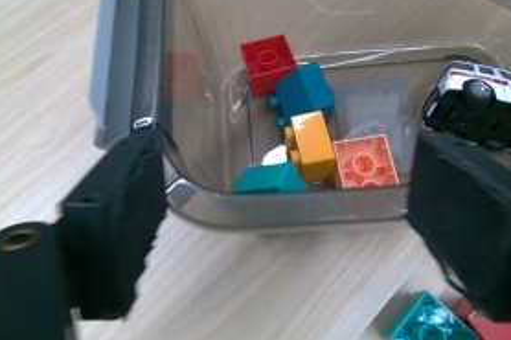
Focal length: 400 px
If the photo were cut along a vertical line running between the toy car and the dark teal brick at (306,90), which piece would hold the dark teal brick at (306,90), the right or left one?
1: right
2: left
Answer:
2
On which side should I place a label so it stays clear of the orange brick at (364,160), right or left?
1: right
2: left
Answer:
2
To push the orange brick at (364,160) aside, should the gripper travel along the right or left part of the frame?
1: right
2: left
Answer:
1
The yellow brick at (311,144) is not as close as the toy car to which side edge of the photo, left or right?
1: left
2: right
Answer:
2
